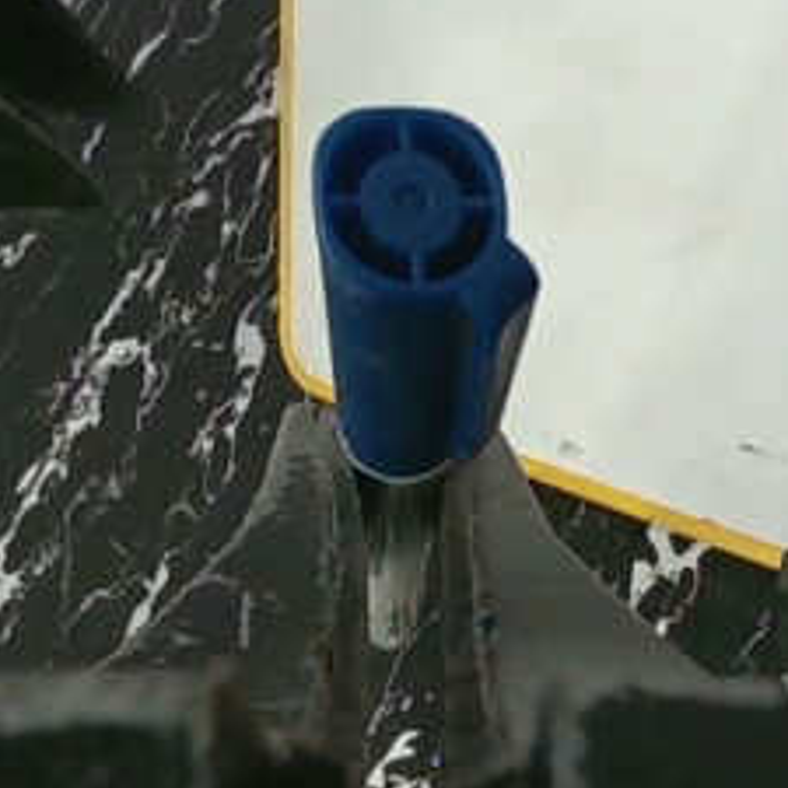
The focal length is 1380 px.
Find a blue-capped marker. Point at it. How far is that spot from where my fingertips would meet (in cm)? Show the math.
Where the fingertips would meet: pixel (414, 456), depth ≈ 14.9 cm
Blue-capped marker: pixel (429, 281), depth ≈ 9.8 cm
Ahead = object depth − fingertip depth = 9.8 − 14.9 = -5.1 cm
Right of the fingertips ≈ 0.2 cm
Down from the fingertips ≈ -1.9 cm
Distance = √(ahead² + right² + down²) = √((-5.1)² + 0.2² + (-1.9)²) = 5.4 cm
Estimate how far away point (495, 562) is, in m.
0.100
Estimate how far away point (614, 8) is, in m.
0.367
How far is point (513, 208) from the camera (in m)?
0.403
